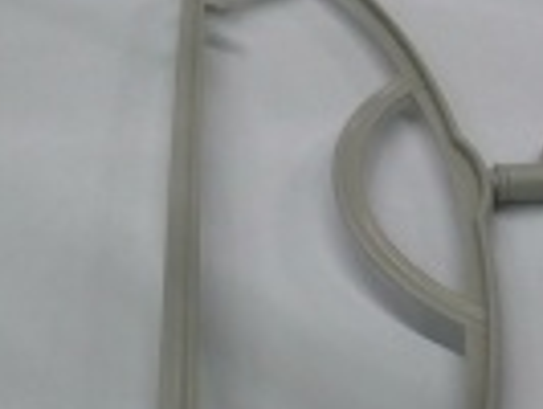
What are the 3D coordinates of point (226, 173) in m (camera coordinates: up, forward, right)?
(0.011, 0.324, -0.016)

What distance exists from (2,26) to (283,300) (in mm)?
217

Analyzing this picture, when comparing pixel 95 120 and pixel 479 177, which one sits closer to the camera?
pixel 479 177

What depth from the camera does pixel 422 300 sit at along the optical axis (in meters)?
0.270

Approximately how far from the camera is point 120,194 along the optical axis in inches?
12.71

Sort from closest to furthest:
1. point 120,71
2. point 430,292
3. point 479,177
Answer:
point 430,292, point 479,177, point 120,71

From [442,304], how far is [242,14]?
0.186 metres

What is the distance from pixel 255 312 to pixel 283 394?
0.032 metres

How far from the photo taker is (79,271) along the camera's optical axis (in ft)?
0.976

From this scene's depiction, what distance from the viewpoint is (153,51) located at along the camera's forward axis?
384 mm

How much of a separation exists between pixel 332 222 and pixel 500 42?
119 millimetres

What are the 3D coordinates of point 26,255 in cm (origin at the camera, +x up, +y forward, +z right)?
(-1.7, 30.5, -8.4)

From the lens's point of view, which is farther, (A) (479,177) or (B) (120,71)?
(B) (120,71)

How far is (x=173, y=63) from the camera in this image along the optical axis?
37.8 cm

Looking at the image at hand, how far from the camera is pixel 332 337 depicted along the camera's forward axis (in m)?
0.268

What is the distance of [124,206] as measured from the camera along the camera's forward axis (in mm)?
318

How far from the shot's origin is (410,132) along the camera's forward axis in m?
0.329
